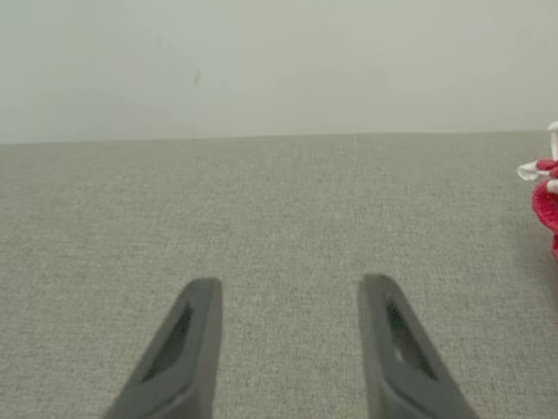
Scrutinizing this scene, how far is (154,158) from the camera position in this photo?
46.2cm

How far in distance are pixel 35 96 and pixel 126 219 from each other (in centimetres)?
35.8

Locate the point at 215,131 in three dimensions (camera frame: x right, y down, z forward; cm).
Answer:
(-6.7, -8.2, 65.9)

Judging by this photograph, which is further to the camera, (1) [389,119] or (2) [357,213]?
(1) [389,119]

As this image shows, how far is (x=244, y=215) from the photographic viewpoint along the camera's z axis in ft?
1.183

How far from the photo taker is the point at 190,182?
41.0cm

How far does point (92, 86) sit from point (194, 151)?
0.239 meters

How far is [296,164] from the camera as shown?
1.394 feet

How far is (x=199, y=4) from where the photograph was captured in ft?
1.971

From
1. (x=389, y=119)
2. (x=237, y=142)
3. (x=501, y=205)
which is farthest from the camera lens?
(x=389, y=119)

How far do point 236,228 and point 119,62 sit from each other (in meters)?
0.352

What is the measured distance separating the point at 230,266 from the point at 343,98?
1.156 feet

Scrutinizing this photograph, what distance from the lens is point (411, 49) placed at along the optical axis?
23.54 inches

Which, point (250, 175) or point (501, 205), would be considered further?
point (250, 175)

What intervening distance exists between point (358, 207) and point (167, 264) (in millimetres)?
118

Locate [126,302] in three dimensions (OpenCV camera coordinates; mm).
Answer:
(-76, 46, 299)

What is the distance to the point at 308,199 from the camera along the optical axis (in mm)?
376

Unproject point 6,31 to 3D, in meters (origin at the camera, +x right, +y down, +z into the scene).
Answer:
(-0.269, -0.174, 0.633)

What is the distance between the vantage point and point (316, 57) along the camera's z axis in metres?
0.612

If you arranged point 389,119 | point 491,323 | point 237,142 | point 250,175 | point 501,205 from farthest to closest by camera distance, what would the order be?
point 389,119
point 237,142
point 250,175
point 501,205
point 491,323

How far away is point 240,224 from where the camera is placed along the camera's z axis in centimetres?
35.3

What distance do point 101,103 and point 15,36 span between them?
0.100 meters

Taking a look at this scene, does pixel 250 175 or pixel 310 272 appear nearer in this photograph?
pixel 310 272
